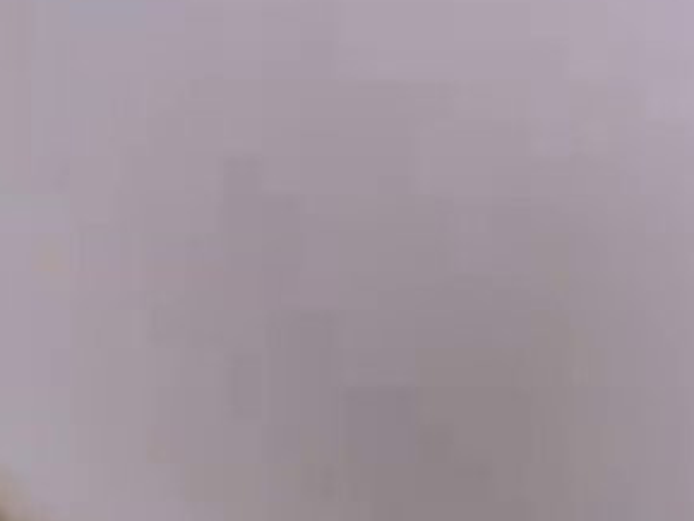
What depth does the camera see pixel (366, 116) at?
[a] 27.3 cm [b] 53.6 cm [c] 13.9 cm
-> [a]
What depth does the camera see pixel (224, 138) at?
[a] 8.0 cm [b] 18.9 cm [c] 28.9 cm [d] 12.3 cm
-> [c]
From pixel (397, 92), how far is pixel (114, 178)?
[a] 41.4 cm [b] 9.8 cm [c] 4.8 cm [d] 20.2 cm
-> [b]
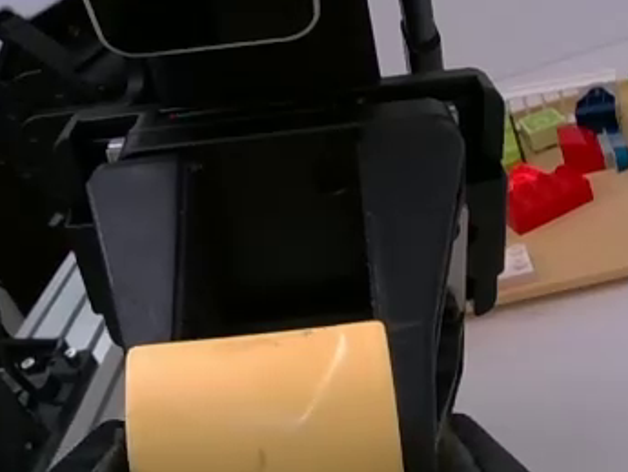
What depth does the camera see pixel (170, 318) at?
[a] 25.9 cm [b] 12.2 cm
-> [b]
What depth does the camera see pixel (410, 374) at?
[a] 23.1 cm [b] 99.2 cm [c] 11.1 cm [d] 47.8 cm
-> [c]
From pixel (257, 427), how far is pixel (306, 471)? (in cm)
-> 0.8 cm
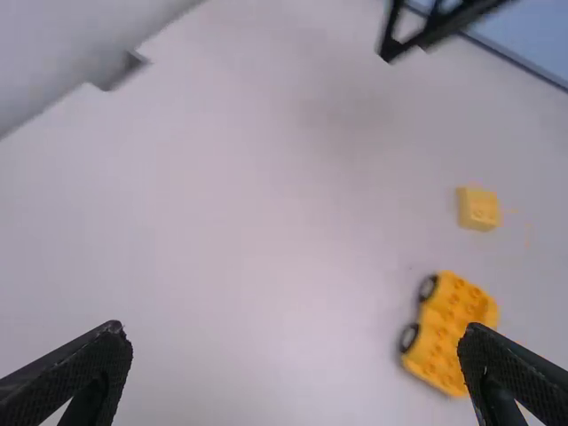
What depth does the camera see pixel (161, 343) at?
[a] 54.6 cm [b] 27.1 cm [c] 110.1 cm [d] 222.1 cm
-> [b]
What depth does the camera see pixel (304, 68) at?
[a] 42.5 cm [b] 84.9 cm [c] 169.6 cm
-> [a]
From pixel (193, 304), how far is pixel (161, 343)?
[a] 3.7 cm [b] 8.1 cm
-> [a]
